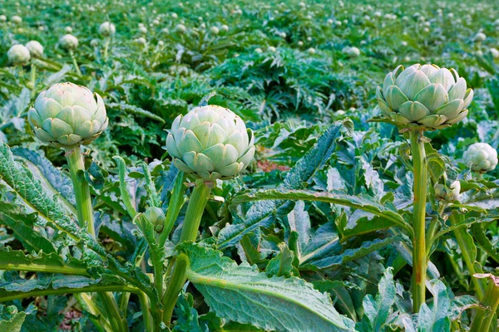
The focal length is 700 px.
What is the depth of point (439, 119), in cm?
76.1
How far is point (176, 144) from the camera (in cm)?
70.6
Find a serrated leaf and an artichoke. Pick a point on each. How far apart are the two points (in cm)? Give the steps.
Serrated leaf: at (290, 183), depth ≈ 82.0 cm
Artichoke: at (424, 96), depth ≈ 75.6 cm
Difference across the image ≈ 17.1 cm
Depth difference = 82.0 - 75.6 = 6.4 cm
Straight-line distance = √(difference across the image² + depth difference²) = √(17.1² + 6.4²) = 18.3 cm
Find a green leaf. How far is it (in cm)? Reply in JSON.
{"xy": [327, 198], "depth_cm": 77.9}
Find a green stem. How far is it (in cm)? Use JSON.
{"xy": [418, 218], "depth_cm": 81.2}
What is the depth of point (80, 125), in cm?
75.8
